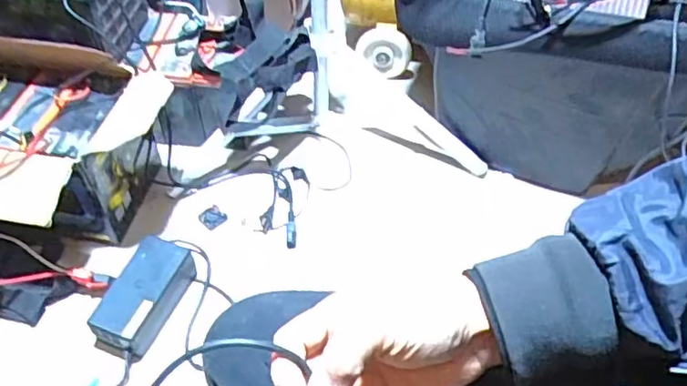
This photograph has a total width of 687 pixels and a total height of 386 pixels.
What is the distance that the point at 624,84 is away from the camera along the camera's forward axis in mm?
874

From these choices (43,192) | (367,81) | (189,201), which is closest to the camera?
(43,192)

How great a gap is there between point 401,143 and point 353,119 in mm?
102

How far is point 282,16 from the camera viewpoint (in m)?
1.199

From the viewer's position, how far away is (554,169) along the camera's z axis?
1.063m

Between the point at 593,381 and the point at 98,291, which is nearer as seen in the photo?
the point at 593,381

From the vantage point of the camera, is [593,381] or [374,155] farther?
[374,155]

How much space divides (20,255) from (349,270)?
50.7 centimetres

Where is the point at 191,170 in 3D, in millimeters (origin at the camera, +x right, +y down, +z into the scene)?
(-289, -42, 1179)

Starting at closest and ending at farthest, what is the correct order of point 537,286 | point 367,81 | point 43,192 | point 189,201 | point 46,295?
point 537,286
point 43,192
point 46,295
point 189,201
point 367,81

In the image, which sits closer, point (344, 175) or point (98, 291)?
point (98, 291)

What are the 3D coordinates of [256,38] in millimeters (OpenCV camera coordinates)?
(-142, -252, 1012)

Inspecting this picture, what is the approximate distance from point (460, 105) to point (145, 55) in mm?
514

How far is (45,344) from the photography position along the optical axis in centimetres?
89.3

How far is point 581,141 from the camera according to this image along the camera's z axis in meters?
1.002

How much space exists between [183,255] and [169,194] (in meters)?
0.173

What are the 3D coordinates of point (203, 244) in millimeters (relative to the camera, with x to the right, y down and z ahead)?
(-228, 84, 1009)

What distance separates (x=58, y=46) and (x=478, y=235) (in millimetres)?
737

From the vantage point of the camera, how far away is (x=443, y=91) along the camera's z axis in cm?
101.7

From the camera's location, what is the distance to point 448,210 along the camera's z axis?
1092mm

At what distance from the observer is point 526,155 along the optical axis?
3.469 feet

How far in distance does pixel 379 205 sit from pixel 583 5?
1.524 ft

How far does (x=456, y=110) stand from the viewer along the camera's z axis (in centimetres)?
103.6
